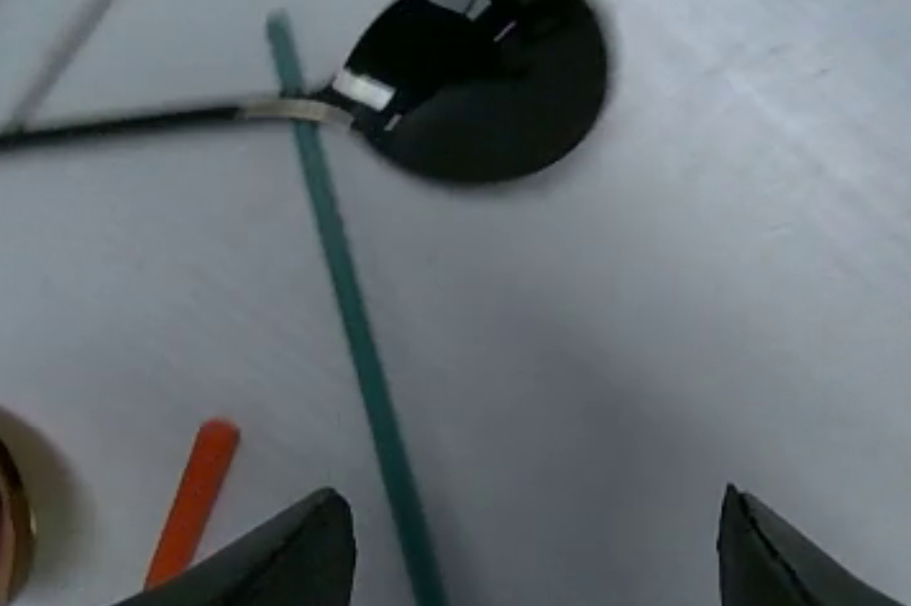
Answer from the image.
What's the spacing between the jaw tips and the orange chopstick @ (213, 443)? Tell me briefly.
Around 102 mm, I'd say.

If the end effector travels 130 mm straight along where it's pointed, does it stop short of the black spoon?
nope

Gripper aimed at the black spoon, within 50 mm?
yep

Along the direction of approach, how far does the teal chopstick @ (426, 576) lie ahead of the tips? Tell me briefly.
Around 30 mm forward.

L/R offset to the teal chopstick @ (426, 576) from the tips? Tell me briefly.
It's 28 mm to the left.

